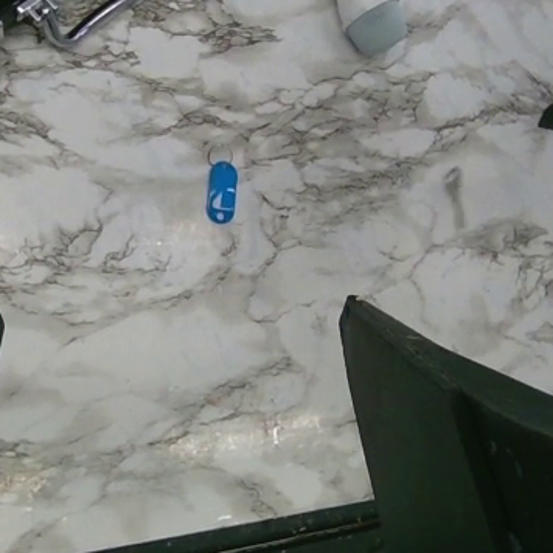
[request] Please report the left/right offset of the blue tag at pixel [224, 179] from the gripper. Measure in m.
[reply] Approximately 0.029 metres right.
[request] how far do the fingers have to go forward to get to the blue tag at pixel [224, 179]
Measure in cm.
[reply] 26.0 centimetres ahead.
